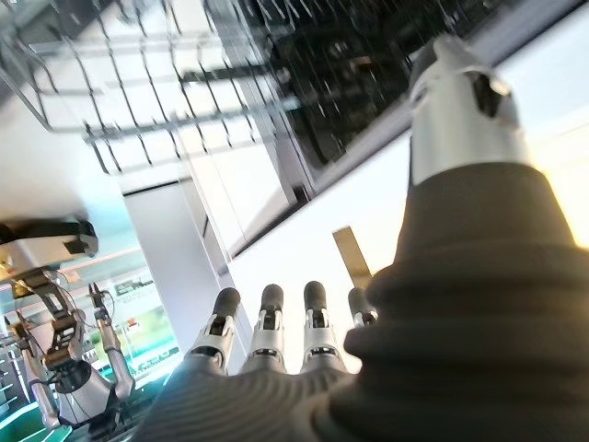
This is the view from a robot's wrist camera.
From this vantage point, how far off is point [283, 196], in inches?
16.8 inches

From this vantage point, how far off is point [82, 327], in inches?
64.2 inches

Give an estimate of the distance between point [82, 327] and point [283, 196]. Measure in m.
1.805 meters

